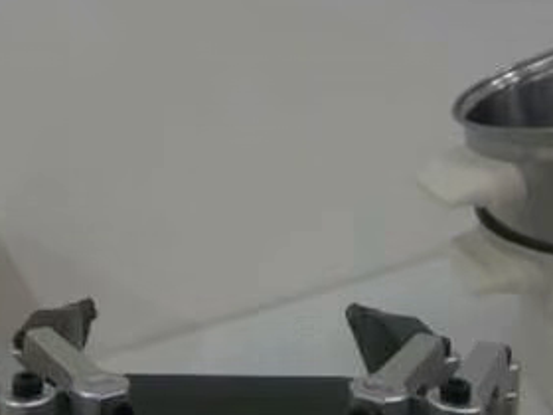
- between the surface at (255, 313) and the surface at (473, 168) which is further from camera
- The surface at (255, 313), I'd say.
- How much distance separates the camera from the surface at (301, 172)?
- 74.7 cm, roughly.
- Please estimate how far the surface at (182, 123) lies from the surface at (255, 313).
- Roughly 23.6 cm.
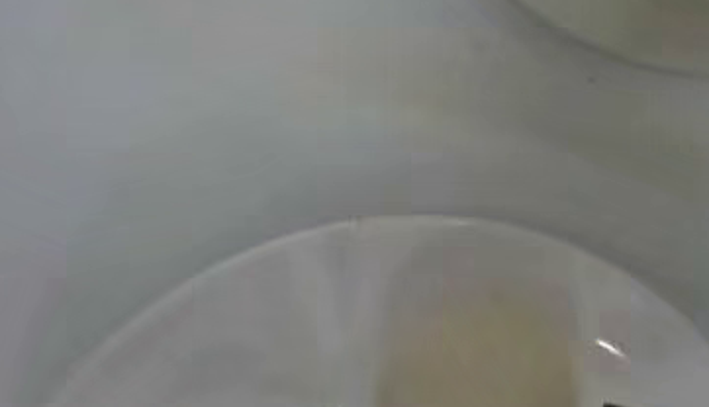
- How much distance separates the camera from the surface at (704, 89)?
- 27.1 cm, roughly.
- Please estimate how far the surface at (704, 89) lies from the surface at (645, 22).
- Roughly 3.9 cm.
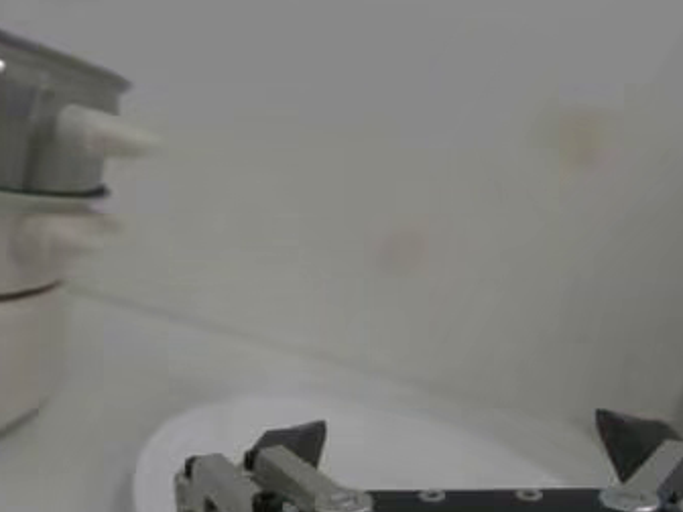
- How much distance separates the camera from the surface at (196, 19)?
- 72.4 cm, roughly.
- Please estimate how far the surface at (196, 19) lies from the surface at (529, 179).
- Roughly 39.1 cm.
